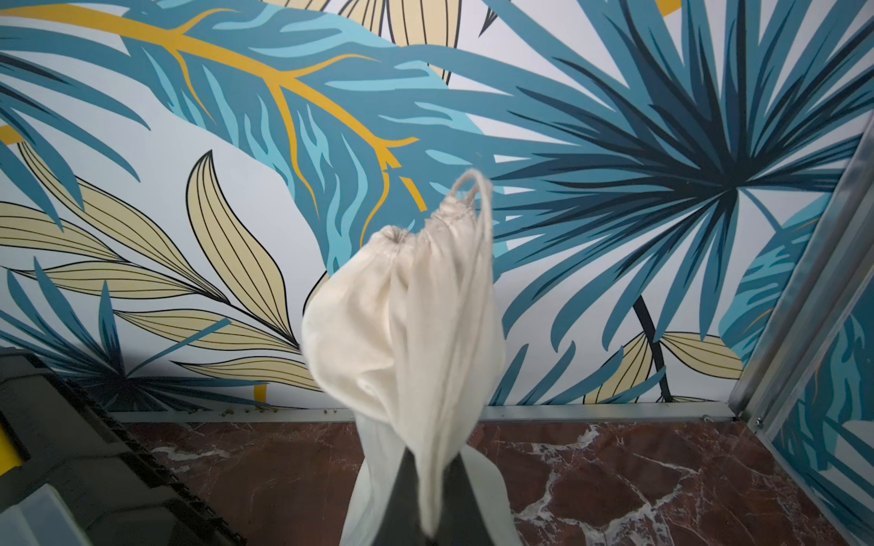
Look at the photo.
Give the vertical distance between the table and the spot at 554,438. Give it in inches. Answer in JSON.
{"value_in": 0.0}

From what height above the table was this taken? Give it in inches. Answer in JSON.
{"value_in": 14.5}

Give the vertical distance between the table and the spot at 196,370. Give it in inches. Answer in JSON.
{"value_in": 2.5}

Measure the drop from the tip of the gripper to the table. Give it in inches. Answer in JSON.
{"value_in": 11.0}

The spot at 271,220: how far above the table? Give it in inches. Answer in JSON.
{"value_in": 10.4}

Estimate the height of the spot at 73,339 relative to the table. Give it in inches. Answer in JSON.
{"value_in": 4.8}

